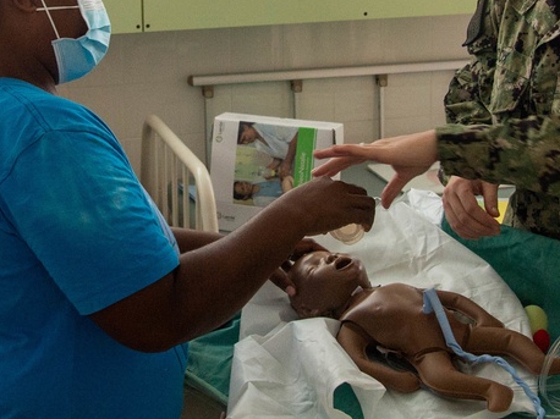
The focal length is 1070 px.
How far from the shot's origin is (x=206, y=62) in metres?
3.40

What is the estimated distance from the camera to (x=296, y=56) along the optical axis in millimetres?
3460

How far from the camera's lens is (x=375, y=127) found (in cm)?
361

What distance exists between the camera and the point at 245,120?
9.93 ft

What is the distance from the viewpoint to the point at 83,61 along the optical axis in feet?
4.56

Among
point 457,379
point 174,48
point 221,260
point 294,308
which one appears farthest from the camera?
point 174,48

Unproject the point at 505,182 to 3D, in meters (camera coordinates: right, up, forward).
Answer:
(0.35, 0.04, 1.68)

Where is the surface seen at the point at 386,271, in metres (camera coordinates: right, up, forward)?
(0.20, -0.11, 1.96)

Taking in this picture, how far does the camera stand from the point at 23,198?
1191mm

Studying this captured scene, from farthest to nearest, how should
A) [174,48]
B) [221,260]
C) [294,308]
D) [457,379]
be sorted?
[174,48]
[294,308]
[457,379]
[221,260]

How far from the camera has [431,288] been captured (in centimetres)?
172

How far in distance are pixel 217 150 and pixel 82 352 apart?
1786 millimetres

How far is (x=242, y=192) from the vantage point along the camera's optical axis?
3030mm

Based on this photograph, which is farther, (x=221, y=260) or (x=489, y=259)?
(x=489, y=259)

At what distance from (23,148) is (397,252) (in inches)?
37.1

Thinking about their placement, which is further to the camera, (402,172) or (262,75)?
(262,75)

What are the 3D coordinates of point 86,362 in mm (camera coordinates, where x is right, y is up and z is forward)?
(-236, -185, 1307)

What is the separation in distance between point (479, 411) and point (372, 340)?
230mm

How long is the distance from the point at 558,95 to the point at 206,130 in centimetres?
181

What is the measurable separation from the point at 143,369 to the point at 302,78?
2174 millimetres

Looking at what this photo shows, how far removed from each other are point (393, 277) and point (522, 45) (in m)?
0.47

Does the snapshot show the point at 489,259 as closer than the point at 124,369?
No

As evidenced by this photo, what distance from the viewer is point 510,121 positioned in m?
1.68
